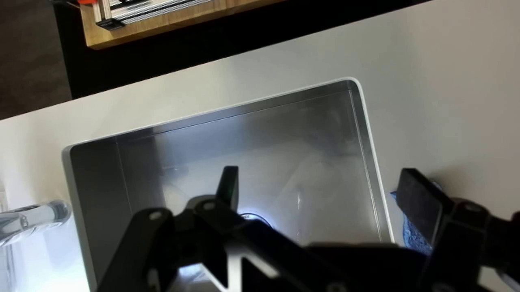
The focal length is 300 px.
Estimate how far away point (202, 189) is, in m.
0.63
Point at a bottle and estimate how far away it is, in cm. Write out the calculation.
Pixel: (31, 219)
Opposite edges: (30, 205), (36, 231)
Apparent size = √((36 - 30)² + (231 - 205)²) = 27 px
Actual size ≈ 4.7 cm
Distance = focal length × actual size / apparent size = 300 × 4.7 / 27 = 52.2 cm
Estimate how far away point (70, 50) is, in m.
1.30
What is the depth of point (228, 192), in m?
0.13
